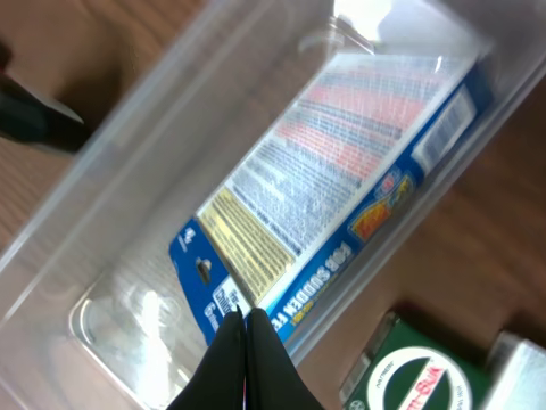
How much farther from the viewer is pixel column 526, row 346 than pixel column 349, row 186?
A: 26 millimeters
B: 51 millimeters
B
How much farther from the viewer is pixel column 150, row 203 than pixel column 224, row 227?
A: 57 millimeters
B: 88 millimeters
A
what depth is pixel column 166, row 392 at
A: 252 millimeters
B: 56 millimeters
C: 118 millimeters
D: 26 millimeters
A
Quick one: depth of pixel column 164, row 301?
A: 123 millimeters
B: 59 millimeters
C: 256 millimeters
C
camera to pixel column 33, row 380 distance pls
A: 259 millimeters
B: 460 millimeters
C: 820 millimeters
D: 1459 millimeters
A
